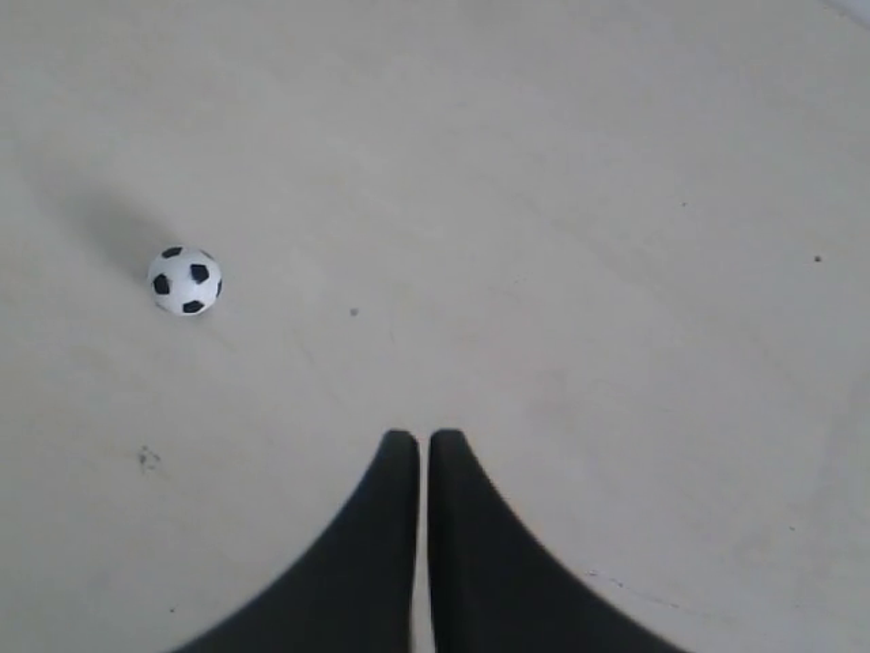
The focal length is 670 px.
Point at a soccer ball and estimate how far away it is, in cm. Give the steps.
Pixel: (185, 279)
Edge pixels: (185, 248), (185, 314)
Apparent size = 314 - 248 = 66 px
Actual size ≈ 3.2 cm
Depth = focal length * actual size / apparent size = 670 * 3.2 / 66 = 32.5 cm
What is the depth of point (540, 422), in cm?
34.8
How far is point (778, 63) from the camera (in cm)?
42.0
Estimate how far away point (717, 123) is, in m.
0.405
